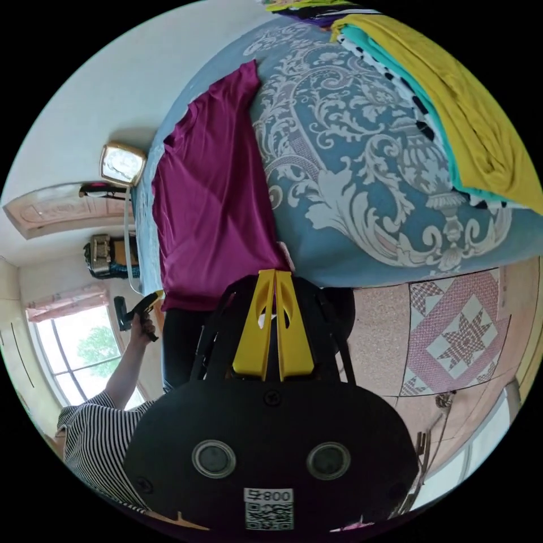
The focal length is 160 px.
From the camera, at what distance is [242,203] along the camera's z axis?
0.309 m

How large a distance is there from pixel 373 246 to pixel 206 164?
0.487 meters

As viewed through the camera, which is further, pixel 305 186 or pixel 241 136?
pixel 241 136

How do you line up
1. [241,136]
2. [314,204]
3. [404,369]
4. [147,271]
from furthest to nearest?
[147,271] > [404,369] > [241,136] > [314,204]

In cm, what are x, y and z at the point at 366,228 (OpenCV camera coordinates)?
(12.5, -6.6, 18.7)

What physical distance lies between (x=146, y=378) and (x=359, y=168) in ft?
17.737

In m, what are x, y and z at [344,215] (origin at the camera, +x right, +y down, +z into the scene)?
(0.099, -0.086, 0.201)

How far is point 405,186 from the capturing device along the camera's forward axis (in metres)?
0.144

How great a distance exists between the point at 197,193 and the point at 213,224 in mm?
157

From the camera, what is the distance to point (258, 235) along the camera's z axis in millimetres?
285

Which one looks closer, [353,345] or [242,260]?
[242,260]

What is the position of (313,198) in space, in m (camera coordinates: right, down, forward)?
(0.061, -0.119, 0.222)

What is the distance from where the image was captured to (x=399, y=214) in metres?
0.158

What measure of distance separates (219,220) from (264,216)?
0.148 metres

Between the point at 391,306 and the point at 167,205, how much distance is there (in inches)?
52.72

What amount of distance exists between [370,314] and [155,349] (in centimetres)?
494.1

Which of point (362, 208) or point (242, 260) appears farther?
point (242, 260)

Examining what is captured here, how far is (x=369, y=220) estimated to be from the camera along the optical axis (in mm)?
182

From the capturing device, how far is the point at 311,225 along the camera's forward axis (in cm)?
23.3

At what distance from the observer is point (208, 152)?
0.374 metres

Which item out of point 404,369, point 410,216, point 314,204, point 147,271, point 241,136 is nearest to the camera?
point 410,216

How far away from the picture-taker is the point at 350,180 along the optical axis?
185mm

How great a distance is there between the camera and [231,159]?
310mm
